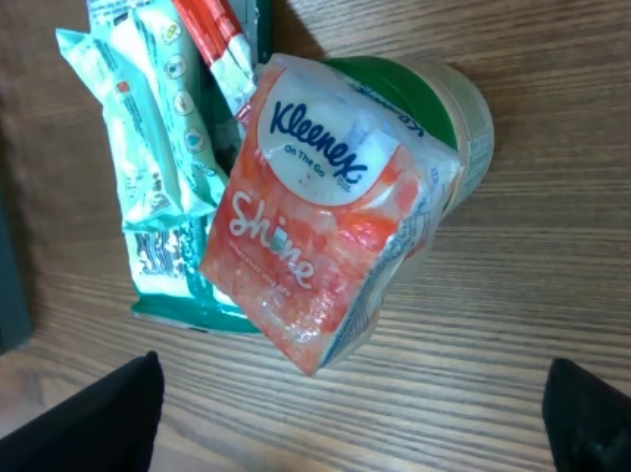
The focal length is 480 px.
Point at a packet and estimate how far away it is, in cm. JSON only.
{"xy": [343, 177], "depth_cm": 11.1}
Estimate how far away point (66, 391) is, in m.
0.45
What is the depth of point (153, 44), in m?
0.24
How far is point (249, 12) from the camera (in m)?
0.23
